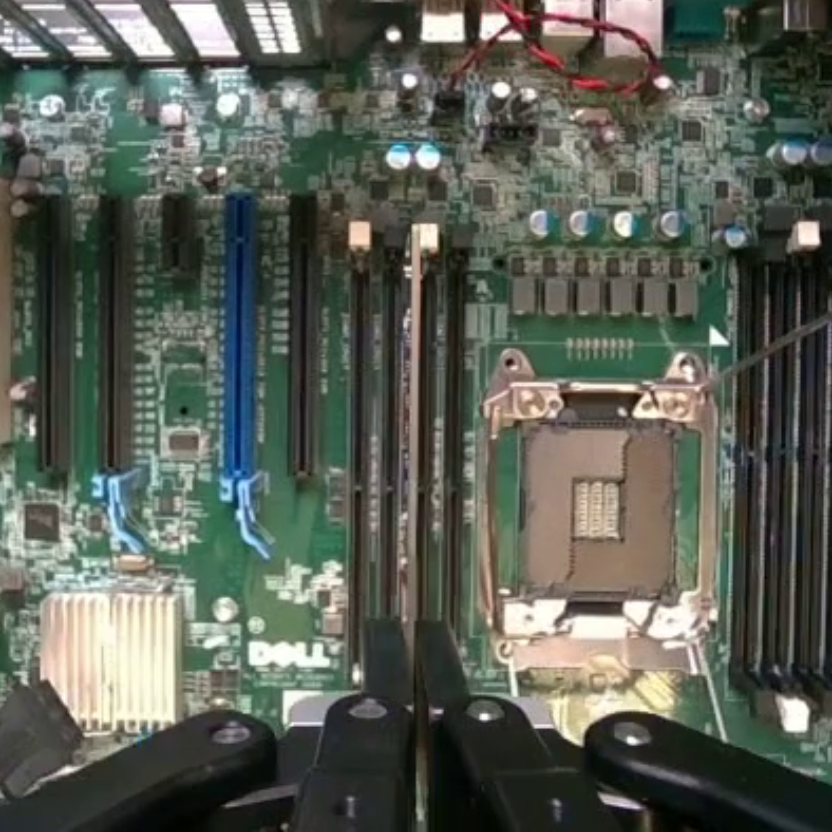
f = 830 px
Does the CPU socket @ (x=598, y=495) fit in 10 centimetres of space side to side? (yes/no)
yes
